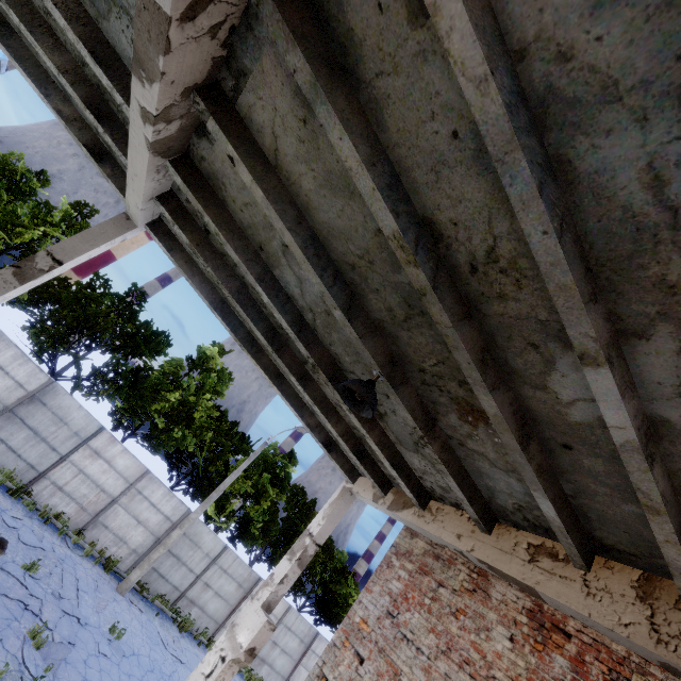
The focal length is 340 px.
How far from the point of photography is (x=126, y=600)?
47.9 feet

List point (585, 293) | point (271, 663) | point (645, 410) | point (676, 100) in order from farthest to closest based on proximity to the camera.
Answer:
1. point (271, 663)
2. point (645, 410)
3. point (585, 293)
4. point (676, 100)

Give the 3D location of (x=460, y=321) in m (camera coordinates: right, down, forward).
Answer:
(1.08, -0.17, 3.07)

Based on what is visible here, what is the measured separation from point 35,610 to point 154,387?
1134 cm

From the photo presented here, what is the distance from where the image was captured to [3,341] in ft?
46.8

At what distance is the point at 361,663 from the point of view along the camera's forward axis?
5418 millimetres

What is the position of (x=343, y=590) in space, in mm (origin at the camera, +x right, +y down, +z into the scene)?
(205, 19202, 26203)

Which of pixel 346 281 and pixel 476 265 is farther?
pixel 346 281

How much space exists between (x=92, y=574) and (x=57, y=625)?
4359 mm

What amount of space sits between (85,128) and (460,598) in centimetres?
953

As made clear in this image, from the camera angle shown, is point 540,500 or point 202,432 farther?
point 202,432

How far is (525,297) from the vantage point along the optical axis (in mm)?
2746

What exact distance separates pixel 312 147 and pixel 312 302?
2.01 metres

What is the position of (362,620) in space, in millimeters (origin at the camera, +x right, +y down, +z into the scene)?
(381, 4902, 5953)

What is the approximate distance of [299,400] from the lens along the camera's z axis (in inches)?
282

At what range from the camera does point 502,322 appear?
3.02m

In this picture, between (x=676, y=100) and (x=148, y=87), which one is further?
(x=148, y=87)

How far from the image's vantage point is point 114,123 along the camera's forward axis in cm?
473

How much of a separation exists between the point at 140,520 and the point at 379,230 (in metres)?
19.6

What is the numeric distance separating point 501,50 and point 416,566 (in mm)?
7182

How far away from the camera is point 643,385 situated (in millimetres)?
2607

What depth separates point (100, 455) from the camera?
1600 centimetres

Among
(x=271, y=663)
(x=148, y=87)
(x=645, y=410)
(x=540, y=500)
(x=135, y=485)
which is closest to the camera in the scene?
(x=645, y=410)
